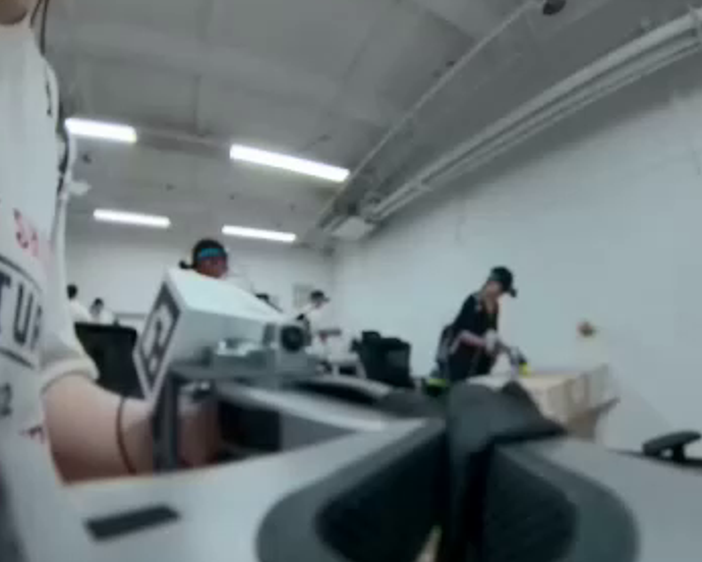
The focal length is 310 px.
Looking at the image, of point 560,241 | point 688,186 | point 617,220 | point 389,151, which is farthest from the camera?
point 389,151

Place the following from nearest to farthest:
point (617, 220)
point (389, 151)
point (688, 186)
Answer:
point (688, 186), point (617, 220), point (389, 151)

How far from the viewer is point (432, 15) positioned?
2.13 metres

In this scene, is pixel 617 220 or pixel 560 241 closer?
pixel 617 220

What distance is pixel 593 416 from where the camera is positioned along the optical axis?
1.66 metres

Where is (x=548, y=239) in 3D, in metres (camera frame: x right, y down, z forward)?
(1.645, -0.363, 2.212)

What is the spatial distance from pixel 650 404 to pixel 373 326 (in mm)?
4065

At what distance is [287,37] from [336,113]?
1082 millimetres

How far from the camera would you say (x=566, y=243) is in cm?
203.6

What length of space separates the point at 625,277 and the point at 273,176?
4.69 metres

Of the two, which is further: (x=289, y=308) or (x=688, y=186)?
(x=289, y=308)

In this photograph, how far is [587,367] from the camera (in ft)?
5.82

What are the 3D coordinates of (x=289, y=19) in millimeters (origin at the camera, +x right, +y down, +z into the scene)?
(-703, -2298, 2361)

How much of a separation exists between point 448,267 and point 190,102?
3649mm

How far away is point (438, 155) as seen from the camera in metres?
3.48

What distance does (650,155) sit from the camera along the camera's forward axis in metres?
1.39

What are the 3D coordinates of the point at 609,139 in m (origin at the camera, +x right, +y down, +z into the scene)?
(1.932, -1.149, 1.686)

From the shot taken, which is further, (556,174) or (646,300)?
(556,174)

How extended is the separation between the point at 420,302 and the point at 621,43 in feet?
11.51

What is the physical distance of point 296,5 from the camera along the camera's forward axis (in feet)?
7.28

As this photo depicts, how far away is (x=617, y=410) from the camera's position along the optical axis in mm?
1527

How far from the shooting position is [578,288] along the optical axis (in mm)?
1911

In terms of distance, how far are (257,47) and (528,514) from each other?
3638mm
